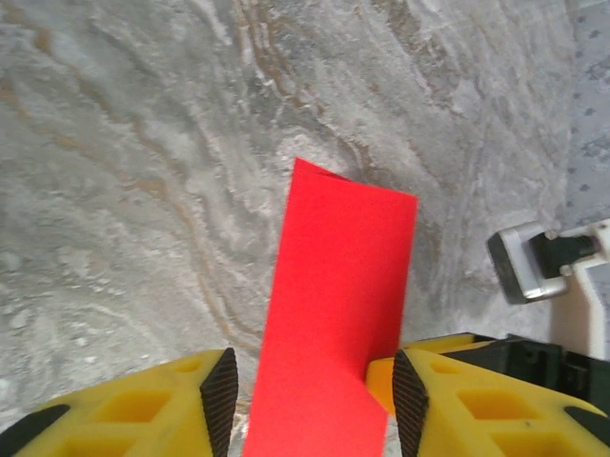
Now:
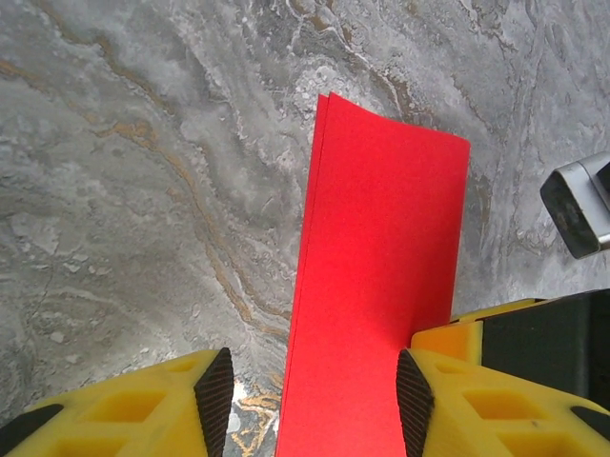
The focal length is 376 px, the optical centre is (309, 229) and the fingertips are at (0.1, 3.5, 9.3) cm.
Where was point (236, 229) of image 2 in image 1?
[222, 263]
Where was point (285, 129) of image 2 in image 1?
[266, 185]
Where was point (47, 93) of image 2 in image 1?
[92, 159]
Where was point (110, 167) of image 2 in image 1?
[131, 213]
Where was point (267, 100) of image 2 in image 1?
[253, 162]
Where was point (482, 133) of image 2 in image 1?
[434, 187]
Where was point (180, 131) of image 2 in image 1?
[185, 186]
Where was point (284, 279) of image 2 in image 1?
[258, 304]
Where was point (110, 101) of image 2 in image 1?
[136, 164]
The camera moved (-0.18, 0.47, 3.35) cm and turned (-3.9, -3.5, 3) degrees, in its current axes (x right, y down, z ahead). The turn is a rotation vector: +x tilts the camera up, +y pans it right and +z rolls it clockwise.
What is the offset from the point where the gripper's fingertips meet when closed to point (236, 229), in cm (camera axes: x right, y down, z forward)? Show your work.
Same point in image 1: (222, 263)
Lens distortion: small
Corrected for the turn = (222, 263) rotated by (3.9, 3.5, -3) degrees = (247, 241)
Disparity in y = 241 - 229 = 12 px
Pixels from centre = 241 - 229 = 12 px
Depth = (focal length * move down - pixels from centre * move ahead) / disparity = (376 * 0.47 - 12 * 3.35) / 12 = (176.72 - 40.2) / 12 = 136.52 / 12 = 11.4 cm
Right of the camera = (x - centre x) * depth / focal length = (236 - 309) * 11.4 / 376 = -2.2 cm
Down from the camera = (y - centre y) * depth / focal length = (229 - 229) * 11.4 / 376 = 0.0 cm
From the fingertips = (right, down, depth) - fingertips = (-2.2, 0.0, 11.4) - (0.1, 3.5, 9.3) = (-2.3, -3.5, 2.1) cm
Is that point where the fingertips would close? no
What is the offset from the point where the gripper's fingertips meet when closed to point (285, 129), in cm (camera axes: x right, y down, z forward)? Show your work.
Same point in image 1: (266, 185)
Lens distortion: small
Corrected for the turn = (266, 185) rotated by (3.9, 3.5, -3) degrees = (286, 161)
Disparity in y = 161 - 129 = 32 px
Pixels from centre = 161 - 229 = -68 px
Depth = (focal length * move down - pixels from centre * move ahead) / disparity = (376 * 0.47 - (-68) * 3.35) / 32 = (176.72 - (-227.8)) / 32 = 404.52 / 32 = 12.6 cm
Right of the camera = (x - centre x) * depth / focal length = (285 - 309) * 12.6 / 376 = -0.8 cm
Down from the camera = (y - centre y) * depth / focal length = (129 - 229) * 12.6 / 376 = -3.4 cm
From the fingertips = (right, down, depth) - fingertips = (-0.8, -3.4, 12.6) - (0.1, 3.5, 9.3) = (-0.9, -6.9, 3.3) cm
Is that point where the fingertips would close? no
